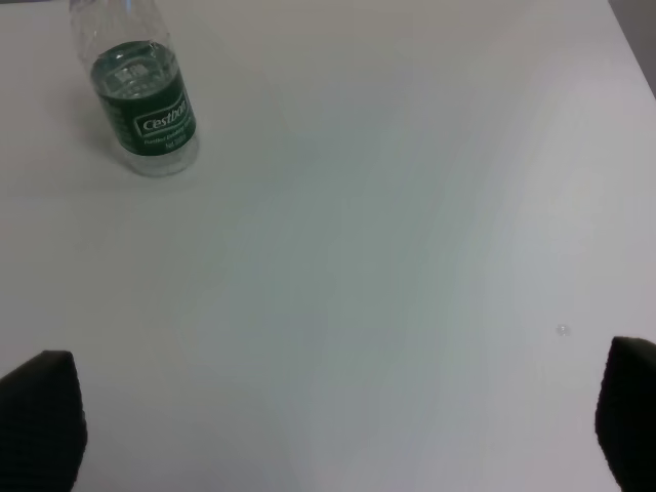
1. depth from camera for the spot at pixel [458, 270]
41.8 centimetres.
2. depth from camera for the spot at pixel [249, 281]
41.5 centimetres.
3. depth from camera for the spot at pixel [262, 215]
44.9 centimetres.
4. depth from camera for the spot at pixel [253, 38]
57.6 centimetres.
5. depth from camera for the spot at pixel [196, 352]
38.4 centimetres.
